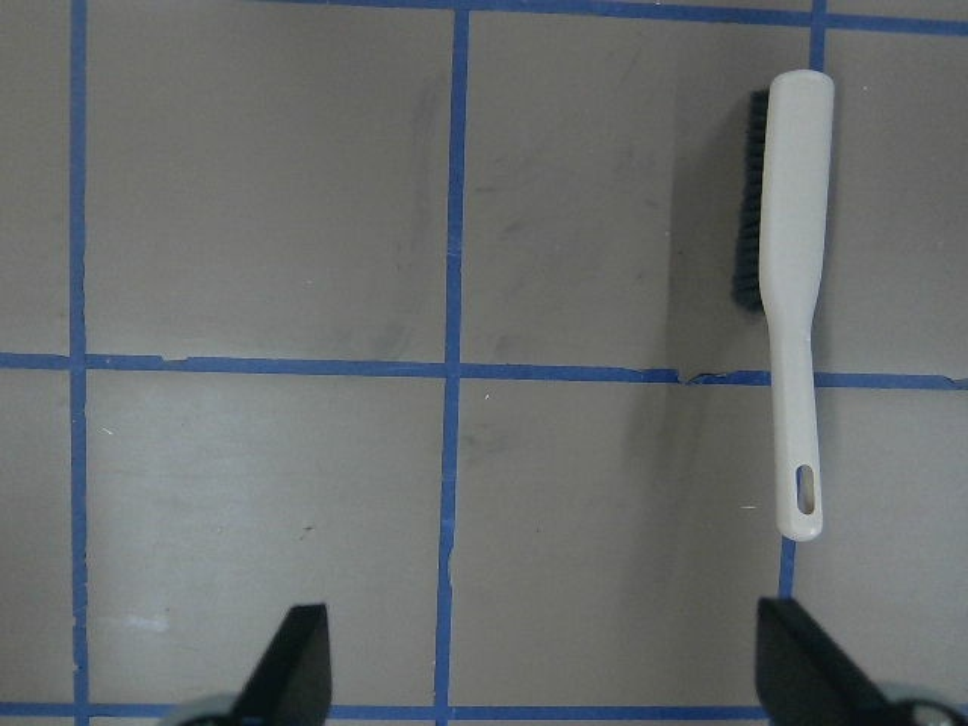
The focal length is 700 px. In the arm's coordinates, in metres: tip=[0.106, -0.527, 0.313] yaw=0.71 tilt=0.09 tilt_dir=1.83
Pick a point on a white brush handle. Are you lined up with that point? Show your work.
White brush handle: at (802, 94)
Going straight down, the gripper lands at: (489, 443)
Gap right in the image ≈ 0.187 m
Gap up in the image ≈ 0.213 m
Image right, in the arm's axes = (cos(yaw), sin(yaw)) = (cos(0.71), sin(0.71)) = (0.758, 0.652)
Image up, in the arm's axes = (-sin(yaw), cos(yaw)) = (-0.652, 0.758)
Move = gap right × image right + gap up × image up = 0.187 × (0.758, 0.652) + 0.213 × (-0.652, 0.758) = (0.003, 0.283) m
New position = tip + move = (0.106, -0.527) + (0.003, 0.283) = (0.109, -0.244) m
Length of the move = √(0.003² + 0.283²) = 0.283 m
Lined up (within 0.02 m)? 0.283 ≥ 0.02, so no
